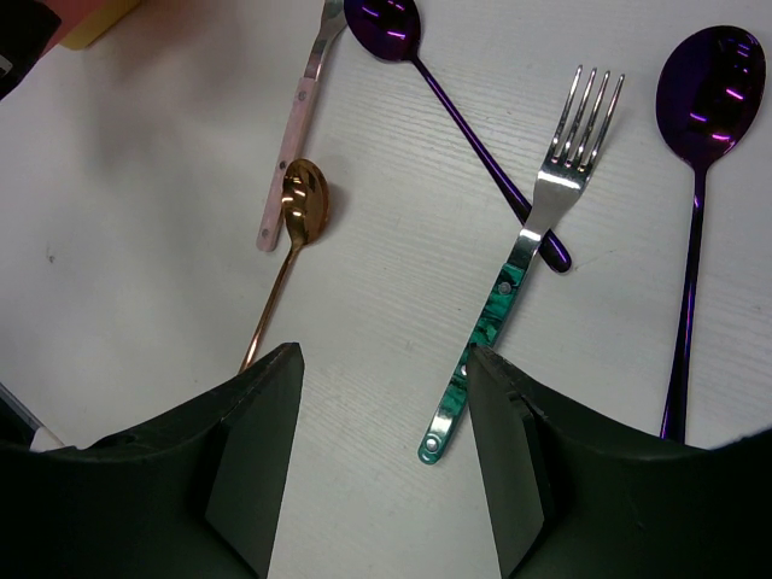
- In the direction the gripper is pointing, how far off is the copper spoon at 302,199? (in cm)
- 14cm
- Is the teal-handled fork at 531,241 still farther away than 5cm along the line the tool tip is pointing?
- yes
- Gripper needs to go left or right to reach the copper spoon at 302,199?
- left
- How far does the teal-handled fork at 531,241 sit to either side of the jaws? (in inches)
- 3in to the right
